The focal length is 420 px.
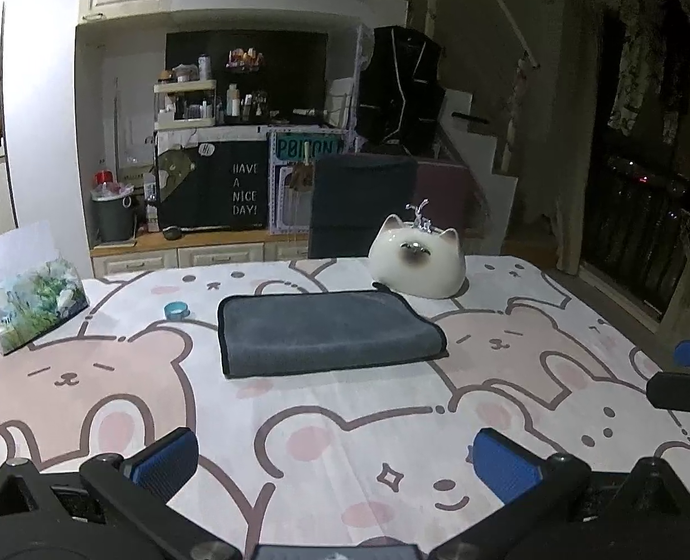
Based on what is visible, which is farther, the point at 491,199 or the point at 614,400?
the point at 491,199

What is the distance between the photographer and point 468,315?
26.94 inches

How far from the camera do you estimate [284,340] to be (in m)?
0.55

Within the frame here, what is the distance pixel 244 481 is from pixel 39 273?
0.47 metres

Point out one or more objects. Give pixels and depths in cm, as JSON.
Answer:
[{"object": "table", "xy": [348, 447], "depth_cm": 40.9}]

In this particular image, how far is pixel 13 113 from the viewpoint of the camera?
59.74 inches

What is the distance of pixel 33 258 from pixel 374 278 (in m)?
0.59

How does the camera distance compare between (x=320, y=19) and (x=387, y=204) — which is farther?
(x=320, y=19)

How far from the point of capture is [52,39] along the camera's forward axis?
1.43 m

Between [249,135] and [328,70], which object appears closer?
[249,135]

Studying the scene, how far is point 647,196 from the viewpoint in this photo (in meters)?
2.38

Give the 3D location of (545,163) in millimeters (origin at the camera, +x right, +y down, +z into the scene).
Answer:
(1597, -979, 2998)

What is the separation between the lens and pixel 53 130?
5.410 feet

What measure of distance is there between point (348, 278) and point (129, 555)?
2.352 feet

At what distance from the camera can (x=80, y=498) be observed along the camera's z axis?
0.07 m

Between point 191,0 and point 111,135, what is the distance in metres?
0.97

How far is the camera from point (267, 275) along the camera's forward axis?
74.5 cm

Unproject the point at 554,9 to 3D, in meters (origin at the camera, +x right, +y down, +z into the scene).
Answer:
(1.567, -2.116, 2.369)
